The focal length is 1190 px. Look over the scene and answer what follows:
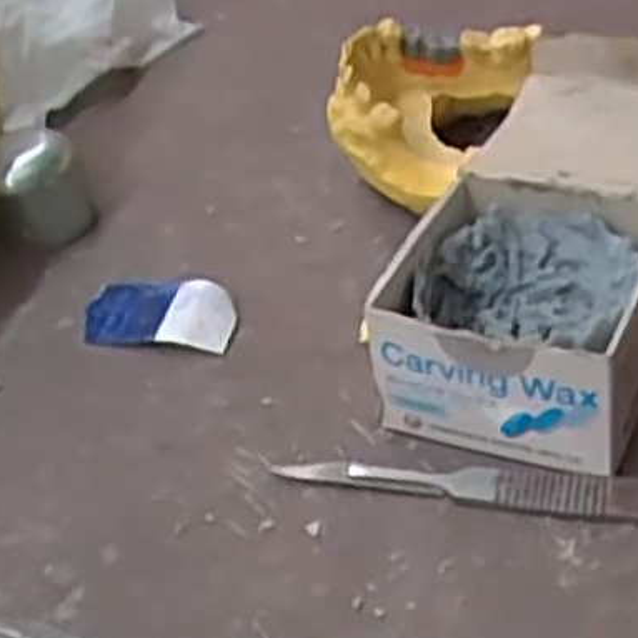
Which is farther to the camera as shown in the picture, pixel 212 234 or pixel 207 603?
pixel 212 234

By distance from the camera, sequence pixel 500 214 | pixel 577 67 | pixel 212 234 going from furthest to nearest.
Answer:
1. pixel 212 234
2. pixel 577 67
3. pixel 500 214

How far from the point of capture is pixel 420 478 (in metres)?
0.255

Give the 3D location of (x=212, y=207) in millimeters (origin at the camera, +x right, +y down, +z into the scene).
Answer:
(-32, -33, 356)

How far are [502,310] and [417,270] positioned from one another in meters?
0.025

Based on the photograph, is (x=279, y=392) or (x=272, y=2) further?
(x=272, y=2)

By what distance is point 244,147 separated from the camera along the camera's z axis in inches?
14.80

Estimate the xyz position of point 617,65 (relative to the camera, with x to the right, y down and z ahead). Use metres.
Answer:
(0.078, -0.066, 0.304)

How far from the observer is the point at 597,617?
0.741ft

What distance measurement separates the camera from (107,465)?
0.276 metres

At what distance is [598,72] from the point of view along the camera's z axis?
0.307 metres

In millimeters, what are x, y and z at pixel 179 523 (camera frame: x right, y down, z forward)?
(-29, 43, 259)

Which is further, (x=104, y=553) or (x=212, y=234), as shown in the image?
(x=212, y=234)

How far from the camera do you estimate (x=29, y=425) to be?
0.291m

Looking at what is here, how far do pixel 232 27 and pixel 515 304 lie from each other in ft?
0.720

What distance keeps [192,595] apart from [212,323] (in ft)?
0.262

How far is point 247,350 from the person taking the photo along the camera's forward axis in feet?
0.983

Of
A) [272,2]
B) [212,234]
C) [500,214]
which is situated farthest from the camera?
[272,2]

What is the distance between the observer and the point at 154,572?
251 millimetres

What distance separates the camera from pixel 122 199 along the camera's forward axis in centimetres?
36.5

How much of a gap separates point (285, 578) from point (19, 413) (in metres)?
0.088

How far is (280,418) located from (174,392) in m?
0.029

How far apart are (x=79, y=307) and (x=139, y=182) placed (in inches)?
2.42
